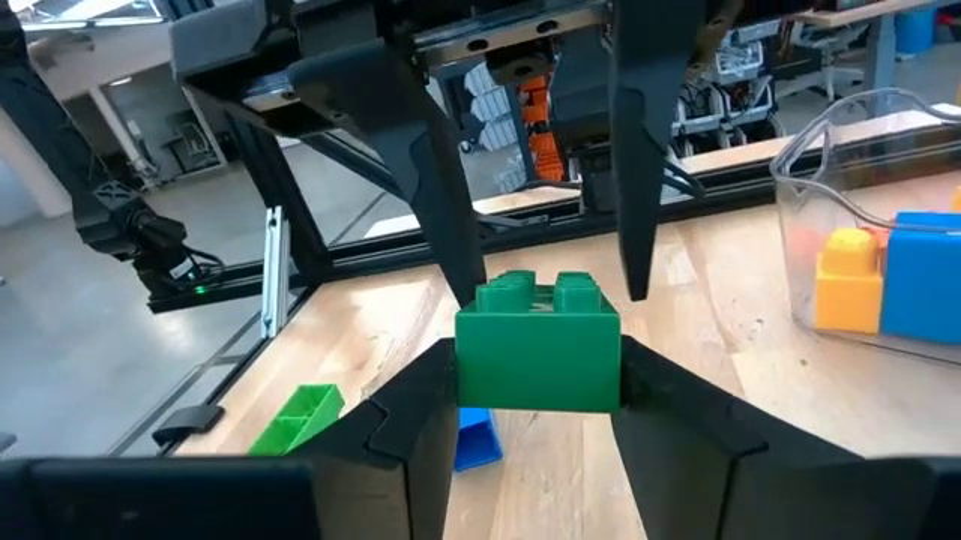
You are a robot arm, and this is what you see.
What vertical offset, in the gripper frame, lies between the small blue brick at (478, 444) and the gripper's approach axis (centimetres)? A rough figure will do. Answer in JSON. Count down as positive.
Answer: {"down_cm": 14}
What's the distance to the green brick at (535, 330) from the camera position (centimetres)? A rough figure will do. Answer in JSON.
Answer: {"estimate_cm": 9}
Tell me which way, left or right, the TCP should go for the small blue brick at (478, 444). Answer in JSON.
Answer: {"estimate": "left"}
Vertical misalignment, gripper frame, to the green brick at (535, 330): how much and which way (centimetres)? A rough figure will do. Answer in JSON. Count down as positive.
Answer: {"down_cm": -1}
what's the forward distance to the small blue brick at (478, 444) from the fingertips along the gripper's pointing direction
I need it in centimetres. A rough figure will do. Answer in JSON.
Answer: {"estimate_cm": 13}
